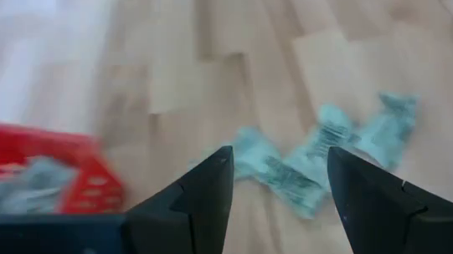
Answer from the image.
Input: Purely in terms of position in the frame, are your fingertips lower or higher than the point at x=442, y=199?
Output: higher
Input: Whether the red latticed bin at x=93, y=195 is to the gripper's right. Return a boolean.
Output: false
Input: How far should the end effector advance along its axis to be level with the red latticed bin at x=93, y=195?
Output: 1.4 inches
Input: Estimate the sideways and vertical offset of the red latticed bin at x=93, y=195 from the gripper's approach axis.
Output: left: 4.2 inches and down: 1.8 inches
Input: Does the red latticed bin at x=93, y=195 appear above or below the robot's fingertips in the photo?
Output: below
